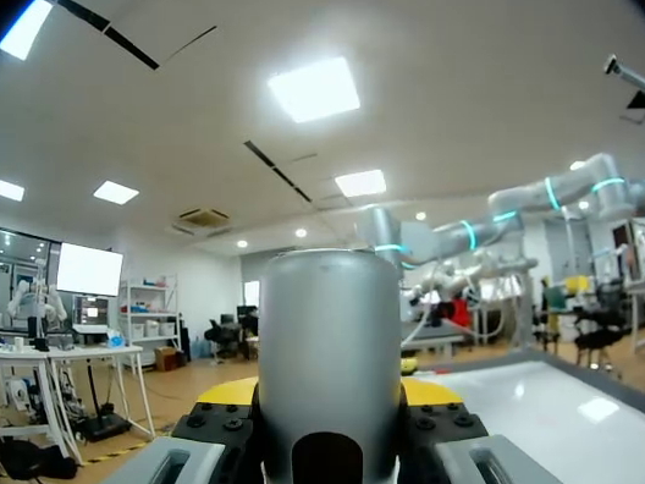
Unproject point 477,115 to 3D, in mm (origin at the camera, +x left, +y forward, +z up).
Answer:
(-1500, 2026, 1314)

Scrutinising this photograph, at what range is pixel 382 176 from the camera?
3.33 metres

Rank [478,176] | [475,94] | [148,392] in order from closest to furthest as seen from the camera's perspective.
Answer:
1. [475,94]
2. [148,392]
3. [478,176]

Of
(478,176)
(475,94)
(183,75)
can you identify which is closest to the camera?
(183,75)

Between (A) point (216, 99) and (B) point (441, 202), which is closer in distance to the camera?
(A) point (216, 99)

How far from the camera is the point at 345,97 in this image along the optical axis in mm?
1863

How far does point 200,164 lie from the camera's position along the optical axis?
8.796ft

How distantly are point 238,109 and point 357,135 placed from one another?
1199mm

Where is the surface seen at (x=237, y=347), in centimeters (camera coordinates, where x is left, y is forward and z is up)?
(178.8, 484.3, -214.7)

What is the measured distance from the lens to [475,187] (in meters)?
3.47

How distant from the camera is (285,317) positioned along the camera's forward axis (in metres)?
0.08

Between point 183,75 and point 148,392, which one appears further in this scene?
point 148,392

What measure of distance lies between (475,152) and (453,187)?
3.185 feet

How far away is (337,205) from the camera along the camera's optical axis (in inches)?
166.31

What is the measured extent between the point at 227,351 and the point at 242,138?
427.1 centimetres

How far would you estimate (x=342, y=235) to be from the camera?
5395 millimetres

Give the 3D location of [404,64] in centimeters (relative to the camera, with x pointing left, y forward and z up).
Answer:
(-60.3, 158.0, 139.5)

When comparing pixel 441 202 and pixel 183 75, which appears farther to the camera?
pixel 441 202

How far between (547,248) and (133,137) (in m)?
6.90

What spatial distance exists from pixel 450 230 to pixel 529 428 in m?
0.59

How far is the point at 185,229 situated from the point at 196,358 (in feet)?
8.57

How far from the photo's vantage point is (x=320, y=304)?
0.07 meters

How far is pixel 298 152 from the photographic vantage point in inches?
108.16
